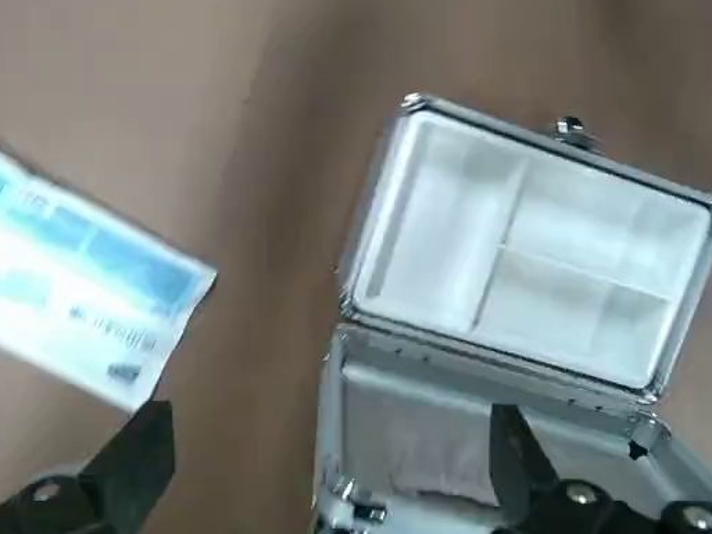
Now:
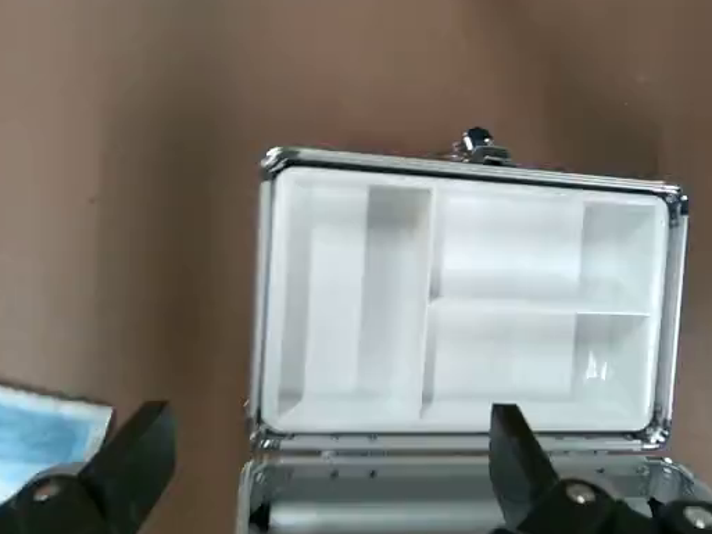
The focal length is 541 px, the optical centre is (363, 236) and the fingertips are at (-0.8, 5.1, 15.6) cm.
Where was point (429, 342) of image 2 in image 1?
[490, 277]
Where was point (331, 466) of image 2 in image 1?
[397, 344]
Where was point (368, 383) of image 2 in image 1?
[434, 295]
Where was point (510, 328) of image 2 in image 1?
[554, 282]
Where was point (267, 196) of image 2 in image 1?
[399, 128]
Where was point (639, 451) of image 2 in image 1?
[632, 403]
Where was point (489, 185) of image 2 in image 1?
[569, 163]
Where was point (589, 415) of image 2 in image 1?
[599, 365]
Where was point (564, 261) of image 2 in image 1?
[613, 240]
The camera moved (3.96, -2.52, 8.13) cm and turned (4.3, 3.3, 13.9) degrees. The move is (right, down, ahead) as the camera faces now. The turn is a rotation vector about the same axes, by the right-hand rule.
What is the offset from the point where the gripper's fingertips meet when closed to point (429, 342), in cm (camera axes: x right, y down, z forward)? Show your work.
Same point in image 1: (490, 277)
Lens distortion: small
Without the rotation = (490, 277) rotated by (-4.3, -3.3, -13.9) degrees = (469, 289)
Shift in y = 289 − 342 = -53 px
Pixels from centre = 289 − 236 = 53 px
Depth = (focal length × move down − pixels from centre × move ahead) ÷ shift = (541 × (-2.52) − 53 × 8.13) ÷ (-53) = (-1363.32 − 430.89) ÷ (-53) = -1794.21 ÷ (-53) = 33.9 cm
Right of the camera = (x − centre x) × depth ÷ focal length = (429 − 363) × 33.9 ÷ 541 = 4.1 cm
Down from the camera = (y − centre y) × depth ÷ focal length = (342 − 236) × 33.9 ÷ 541 = 6.6 cm
Offset = (right, down, depth) − fingertips = (4.1, 6.6, 33.9) − (-0.8, 5.1, 15.6) = (4.9, 1.5, 18.3) cm
Is that point where the fingertips would close? no
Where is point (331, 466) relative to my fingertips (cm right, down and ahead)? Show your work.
Same point in image 1: (397, 344)
Lens distortion: small
Without the rotation = (397, 344) rotated by (-4.3, -3.3, -13.9) degrees = (397, 378)
Shift in y = 378 − 466 = -88 px
Pixels from centre = 378 − 236 = 142 px
Depth = (focal length × move down − pixels from centre × move ahead) ÷ shift = (541 × (-2.52) − 142 × 8.13) ÷ (-88) = (-1363.32 − 1154.46) ÷ (-88) = -2517.78 ÷ (-88) = 28.6 cm
Right of the camera = (x − centre x) × depth ÷ focal length = (331 − 363) × 28.6 ÷ 541 = -1.7 cm
Down from the camera = (y − centre y) × depth ÷ focal length = (466 − 236) × 28.6 ÷ 541 = 12.2 cm
Offset = (right, down, depth) − fingertips = (-1.7, 12.2, 28.6) − (-0.8, 5.1, 15.6) = (-0.9, 7.1, 13.0) cm
Is that point where the fingertips would close? no
